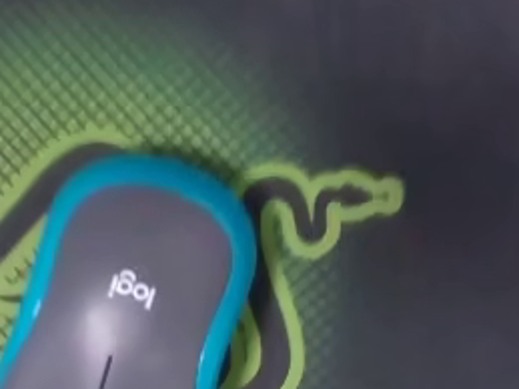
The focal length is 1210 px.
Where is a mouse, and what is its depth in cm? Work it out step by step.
Location: (105, 375)
Edges: (21, 309), (222, 363)
Size in pixels = sqrt((222 - 21)^2 + (363 - 309)^2) = 208 px
Physical size: about 5.2 cm
Depth = focal length * physical size / size in pixels = 1210 * 5.2 / 208 = 30.2 cm
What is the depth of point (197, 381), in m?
0.301
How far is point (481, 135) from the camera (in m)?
0.320
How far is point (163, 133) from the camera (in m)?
0.324
